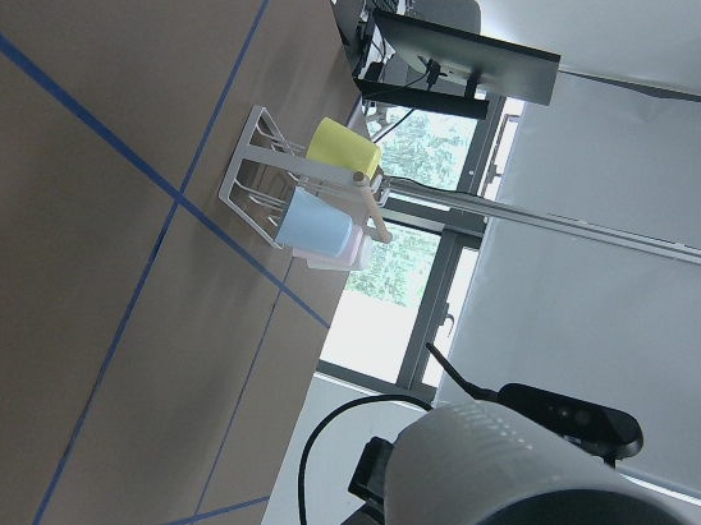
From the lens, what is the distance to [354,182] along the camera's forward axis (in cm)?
69.8

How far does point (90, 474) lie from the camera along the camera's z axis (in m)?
0.64

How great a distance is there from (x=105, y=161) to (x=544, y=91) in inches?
37.20

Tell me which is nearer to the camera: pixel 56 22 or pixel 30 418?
pixel 56 22

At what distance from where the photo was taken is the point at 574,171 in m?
2.80

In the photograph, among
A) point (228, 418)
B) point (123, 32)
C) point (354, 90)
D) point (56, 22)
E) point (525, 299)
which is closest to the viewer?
point (56, 22)

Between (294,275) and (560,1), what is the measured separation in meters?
2.03

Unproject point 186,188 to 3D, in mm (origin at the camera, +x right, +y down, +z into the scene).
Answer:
(-183, -83, 663)

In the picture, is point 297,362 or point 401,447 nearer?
point 401,447

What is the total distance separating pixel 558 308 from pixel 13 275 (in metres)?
2.45

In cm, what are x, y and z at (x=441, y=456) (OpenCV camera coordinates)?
(2.5, 5.3, 16.3)

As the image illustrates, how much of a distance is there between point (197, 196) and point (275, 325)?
407mm

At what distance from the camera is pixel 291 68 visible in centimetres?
83.5

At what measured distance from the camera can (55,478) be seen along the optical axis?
22.92 inches

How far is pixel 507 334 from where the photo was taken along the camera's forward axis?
2619 millimetres

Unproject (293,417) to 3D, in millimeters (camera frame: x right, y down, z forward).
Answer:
(-125, 340, 1309)

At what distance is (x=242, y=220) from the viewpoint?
2.683 feet

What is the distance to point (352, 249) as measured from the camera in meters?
0.79

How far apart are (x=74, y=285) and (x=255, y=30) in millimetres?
373

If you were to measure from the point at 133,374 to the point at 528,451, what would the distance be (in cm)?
58.8

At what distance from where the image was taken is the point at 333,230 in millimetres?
724

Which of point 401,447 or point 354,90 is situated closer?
point 401,447

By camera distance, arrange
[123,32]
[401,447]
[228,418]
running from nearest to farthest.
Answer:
[401,447] → [123,32] → [228,418]
